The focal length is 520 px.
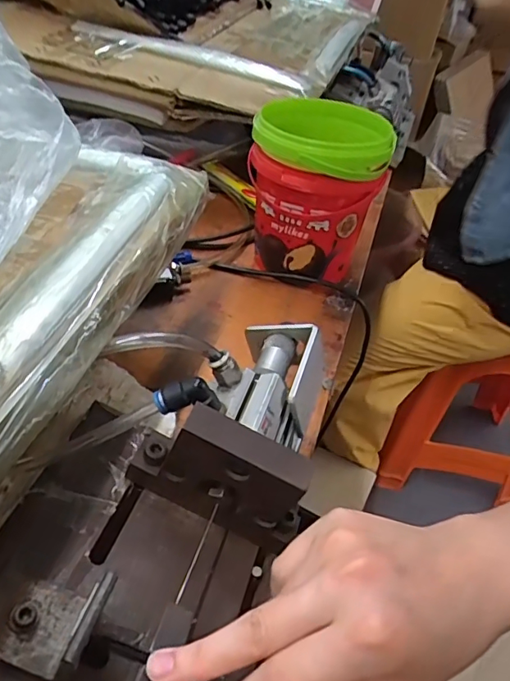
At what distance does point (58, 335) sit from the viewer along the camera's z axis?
253mm

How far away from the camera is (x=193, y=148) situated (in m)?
0.729

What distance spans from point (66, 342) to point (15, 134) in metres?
0.131

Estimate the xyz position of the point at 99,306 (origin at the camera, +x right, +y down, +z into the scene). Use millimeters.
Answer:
(-83, -18, 276)

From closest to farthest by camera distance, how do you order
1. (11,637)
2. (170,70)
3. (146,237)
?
(11,637)
(146,237)
(170,70)

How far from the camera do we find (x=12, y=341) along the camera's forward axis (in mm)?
236

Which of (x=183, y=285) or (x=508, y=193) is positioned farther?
(x=508, y=193)

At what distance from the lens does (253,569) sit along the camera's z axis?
29.5 cm

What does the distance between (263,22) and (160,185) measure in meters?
0.742

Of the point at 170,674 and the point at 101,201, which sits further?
the point at 101,201

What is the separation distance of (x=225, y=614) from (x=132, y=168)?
30.8 centimetres

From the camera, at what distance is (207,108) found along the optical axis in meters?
0.618

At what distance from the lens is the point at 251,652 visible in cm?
20.6

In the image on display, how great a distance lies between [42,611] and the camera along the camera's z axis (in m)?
0.240

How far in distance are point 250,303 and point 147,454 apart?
0.255 metres

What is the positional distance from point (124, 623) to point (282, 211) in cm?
37.3

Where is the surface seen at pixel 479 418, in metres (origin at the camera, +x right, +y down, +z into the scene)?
(0.635, 0.222, 1.464)

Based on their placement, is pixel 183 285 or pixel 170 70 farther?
pixel 170 70

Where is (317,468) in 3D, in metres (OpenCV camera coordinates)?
(0.124, 0.254, 1.022)

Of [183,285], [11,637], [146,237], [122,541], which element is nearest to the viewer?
[11,637]

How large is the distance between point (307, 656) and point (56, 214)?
11.79 inches

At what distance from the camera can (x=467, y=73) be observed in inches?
86.18

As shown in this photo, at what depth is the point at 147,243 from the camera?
1.057ft
